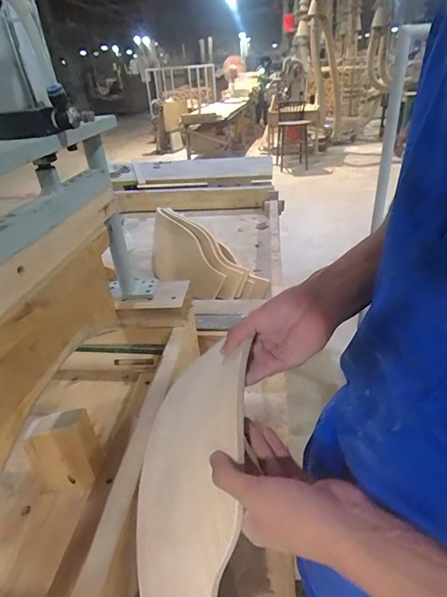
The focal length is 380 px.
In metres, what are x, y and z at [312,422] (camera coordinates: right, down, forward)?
(0.161, 0.224, 0.678)

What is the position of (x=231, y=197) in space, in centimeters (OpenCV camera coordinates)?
(3.7, -44.9, 167.8)

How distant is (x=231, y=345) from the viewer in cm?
43.3

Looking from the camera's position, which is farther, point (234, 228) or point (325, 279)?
point (234, 228)

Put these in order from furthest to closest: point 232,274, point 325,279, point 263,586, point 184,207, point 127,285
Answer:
point 184,207 → point 232,274 → point 127,285 → point 263,586 → point 325,279

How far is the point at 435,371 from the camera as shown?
0.24m

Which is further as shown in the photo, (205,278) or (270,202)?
(270,202)

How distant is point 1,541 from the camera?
505mm

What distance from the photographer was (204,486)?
0.38 meters

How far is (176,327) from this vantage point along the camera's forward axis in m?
0.71

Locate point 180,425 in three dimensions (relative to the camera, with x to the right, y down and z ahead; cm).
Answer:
(-5.2, 15.2, 45.2)

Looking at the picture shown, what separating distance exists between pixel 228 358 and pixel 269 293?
1.862ft

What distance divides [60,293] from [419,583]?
0.42 m

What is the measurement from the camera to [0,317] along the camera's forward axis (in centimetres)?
35.3

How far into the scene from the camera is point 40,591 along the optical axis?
468 mm

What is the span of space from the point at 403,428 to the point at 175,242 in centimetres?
84.0

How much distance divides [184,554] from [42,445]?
0.882 ft

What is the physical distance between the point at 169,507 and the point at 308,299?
0.26 m

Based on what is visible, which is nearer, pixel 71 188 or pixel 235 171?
pixel 71 188

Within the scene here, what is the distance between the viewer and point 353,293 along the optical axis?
379 mm

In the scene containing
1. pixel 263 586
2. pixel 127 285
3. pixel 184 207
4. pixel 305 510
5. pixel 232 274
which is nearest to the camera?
pixel 305 510

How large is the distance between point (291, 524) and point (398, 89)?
3.927 ft

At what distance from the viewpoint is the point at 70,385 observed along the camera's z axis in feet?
2.49
